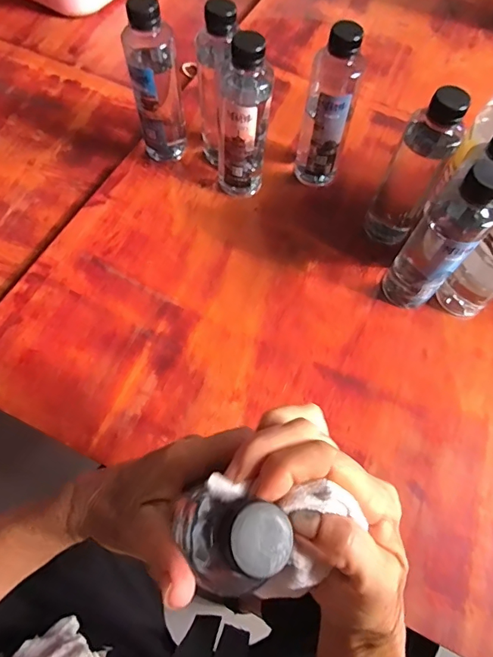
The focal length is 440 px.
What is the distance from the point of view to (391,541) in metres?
0.214

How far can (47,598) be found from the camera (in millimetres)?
423

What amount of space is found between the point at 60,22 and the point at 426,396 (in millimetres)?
783

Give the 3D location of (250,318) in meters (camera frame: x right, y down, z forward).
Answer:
(0.005, -0.011, 0.478)

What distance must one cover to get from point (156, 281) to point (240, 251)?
0.103 meters

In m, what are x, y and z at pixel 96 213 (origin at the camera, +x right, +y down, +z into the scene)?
(-0.178, -0.137, 0.529)

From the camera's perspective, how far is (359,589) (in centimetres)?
19.8

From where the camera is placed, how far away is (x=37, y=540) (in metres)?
0.269

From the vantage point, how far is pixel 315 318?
479 millimetres

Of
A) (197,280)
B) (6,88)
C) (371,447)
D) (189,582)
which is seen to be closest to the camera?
(189,582)

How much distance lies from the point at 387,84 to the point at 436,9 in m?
0.236

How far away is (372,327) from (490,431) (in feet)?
0.499

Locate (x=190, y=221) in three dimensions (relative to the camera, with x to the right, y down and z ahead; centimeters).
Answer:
(-6.6, -12.7, 53.0)

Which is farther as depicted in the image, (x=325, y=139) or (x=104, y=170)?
(x=104, y=170)

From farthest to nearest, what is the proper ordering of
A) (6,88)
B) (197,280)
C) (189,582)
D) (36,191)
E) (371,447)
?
(6,88)
(36,191)
(197,280)
(371,447)
(189,582)

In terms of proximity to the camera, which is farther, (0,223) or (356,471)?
(0,223)

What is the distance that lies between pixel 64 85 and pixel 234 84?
34.0cm

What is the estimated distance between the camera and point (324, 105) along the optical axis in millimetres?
465

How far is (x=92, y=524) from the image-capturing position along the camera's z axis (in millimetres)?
258

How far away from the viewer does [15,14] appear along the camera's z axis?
0.725 m

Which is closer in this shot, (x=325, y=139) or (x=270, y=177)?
(x=325, y=139)

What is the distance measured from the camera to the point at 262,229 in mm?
535

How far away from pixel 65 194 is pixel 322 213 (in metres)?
0.323
